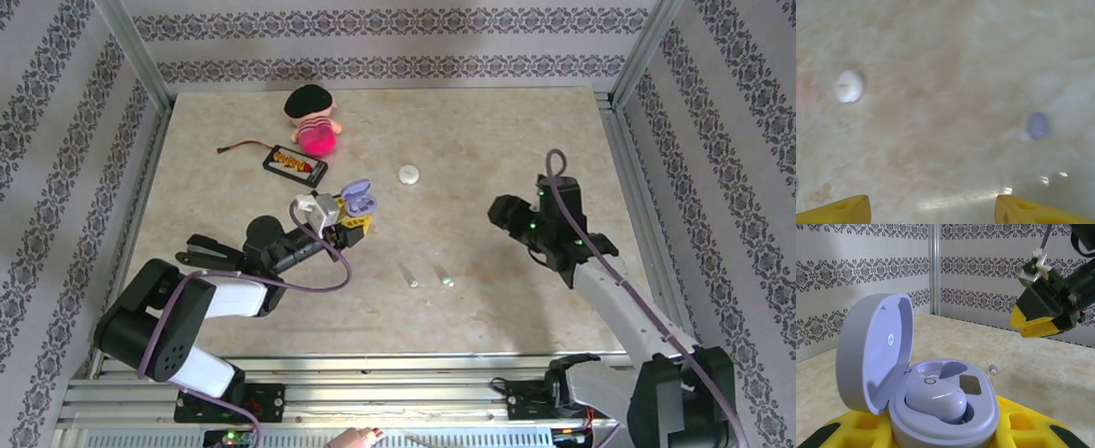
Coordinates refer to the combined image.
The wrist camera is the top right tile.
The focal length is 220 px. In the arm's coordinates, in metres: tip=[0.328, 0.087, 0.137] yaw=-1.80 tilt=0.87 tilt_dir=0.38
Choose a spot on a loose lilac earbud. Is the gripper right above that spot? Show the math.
Loose lilac earbud: pixel (1037, 124)
Spot straight below the gripper: (1012, 188)
Error right in the picture ≈ 0.028 m
Error up in the picture ≈ 0.052 m
Picture right, in the arm's axes = (cos(yaw), sin(yaw)) = (cos(-1.80), sin(-1.80)) = (-0.227, -0.974)
Picture up, in the arm's axes = (-sin(yaw), cos(yaw)) = (0.974, -0.227)
Move = error right × picture right + error up × picture up = 0.028 × (-0.227, -0.974) + 0.052 × (0.974, -0.227) = (0.044, -0.039) m
Goal = tip + move = (0.328, 0.087) + (0.044, -0.039) = (0.372, 0.048) m
Distance to move = √(0.044² + (-0.039)²) = 0.059 m
Lined up (within 0.02 m)? 0.059 ≥ 0.02, so no
